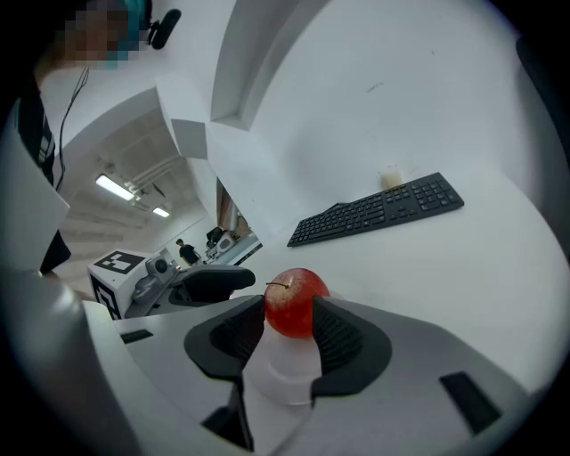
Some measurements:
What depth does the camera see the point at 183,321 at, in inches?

Estimated at 2 inches.

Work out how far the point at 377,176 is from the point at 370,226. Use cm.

Estimated: 22 centimetres.

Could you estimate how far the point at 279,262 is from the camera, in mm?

Approximately 412 millimetres.

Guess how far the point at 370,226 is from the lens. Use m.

That's 0.26 metres.

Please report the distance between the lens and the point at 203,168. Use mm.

About 1569 millimetres from the camera.

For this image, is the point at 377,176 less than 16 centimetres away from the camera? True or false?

false

